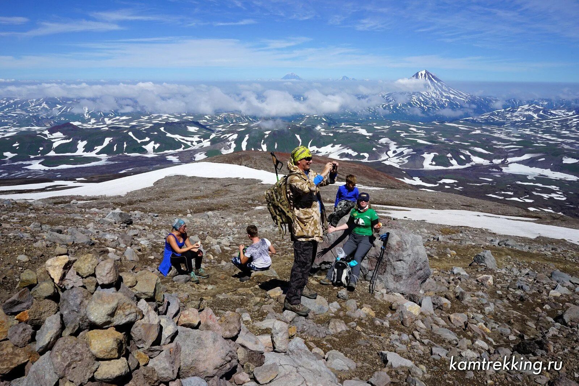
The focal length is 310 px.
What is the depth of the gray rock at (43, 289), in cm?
466.0
